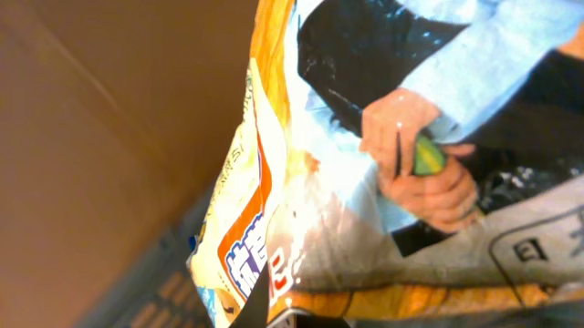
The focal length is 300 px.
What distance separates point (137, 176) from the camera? about 37.2 centimetres
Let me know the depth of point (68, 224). about 31.7 centimetres
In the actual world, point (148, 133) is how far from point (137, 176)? about 5.6 centimetres
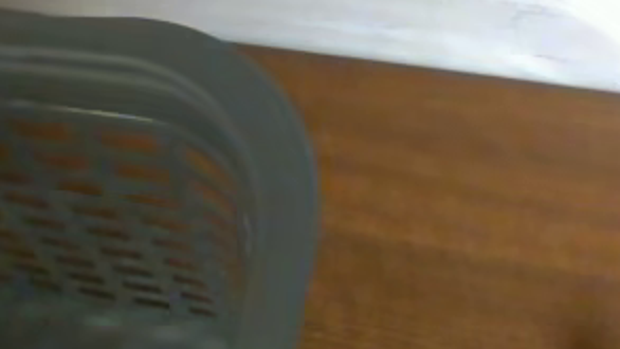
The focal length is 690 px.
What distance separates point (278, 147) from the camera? about 20.0 centimetres
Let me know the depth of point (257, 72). about 21.3 centimetres
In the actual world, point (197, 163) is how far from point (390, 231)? about 26.0 centimetres
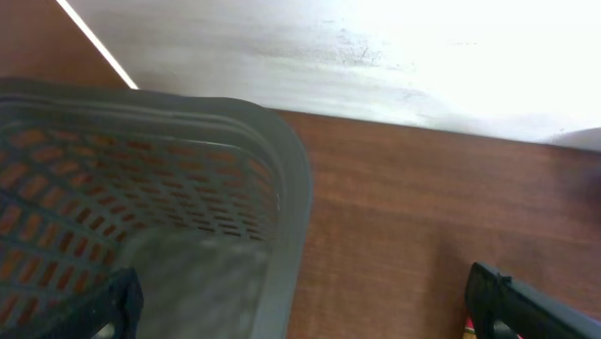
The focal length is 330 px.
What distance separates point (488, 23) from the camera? about 35.4 centimetres
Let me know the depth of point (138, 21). about 47.4 centimetres
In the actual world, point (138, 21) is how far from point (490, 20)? about 45.8 centimetres
